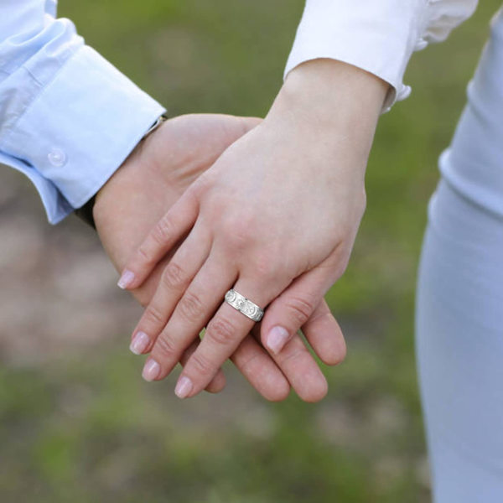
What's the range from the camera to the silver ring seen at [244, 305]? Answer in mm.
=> 579mm
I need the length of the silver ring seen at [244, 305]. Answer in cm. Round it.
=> 2cm
